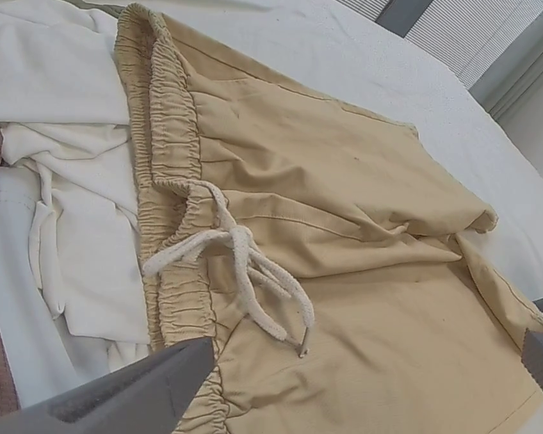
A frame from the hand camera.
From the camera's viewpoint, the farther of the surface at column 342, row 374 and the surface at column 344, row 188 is the surface at column 344, row 188.
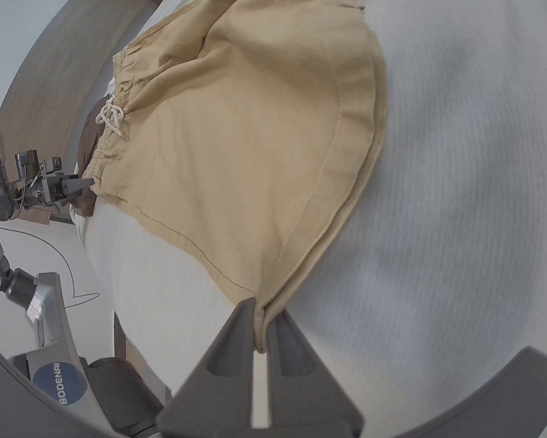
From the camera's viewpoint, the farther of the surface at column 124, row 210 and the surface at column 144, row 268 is the surface at column 124, row 210.
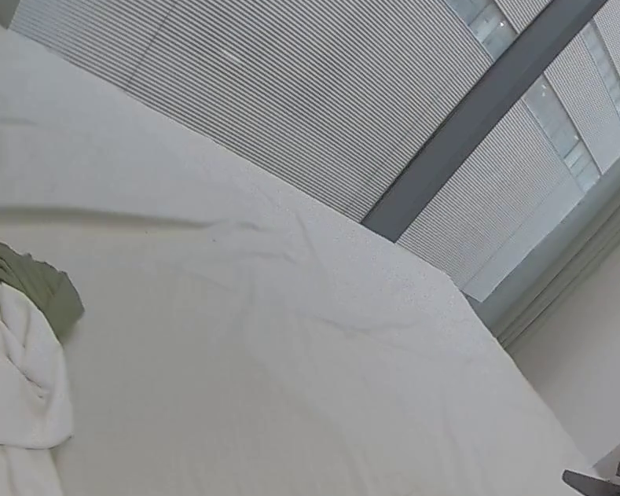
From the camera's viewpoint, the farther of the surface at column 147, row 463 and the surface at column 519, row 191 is the surface at column 519, row 191.
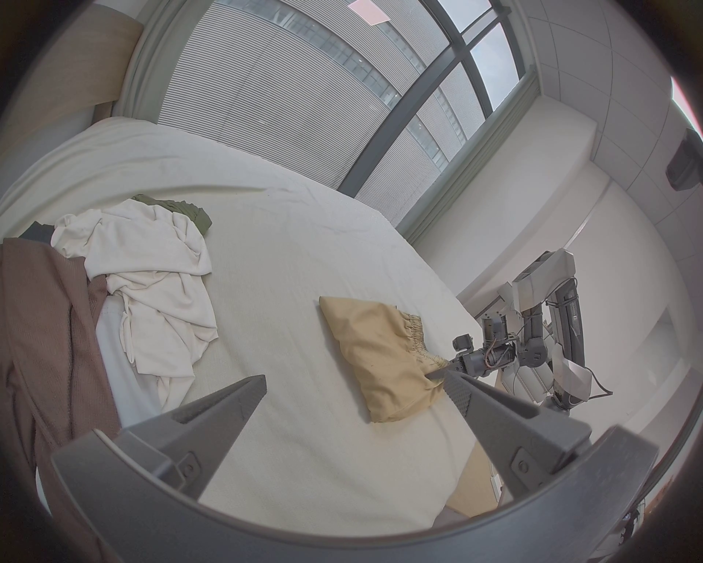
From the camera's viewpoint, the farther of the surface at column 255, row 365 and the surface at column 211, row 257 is the surface at column 211, row 257.
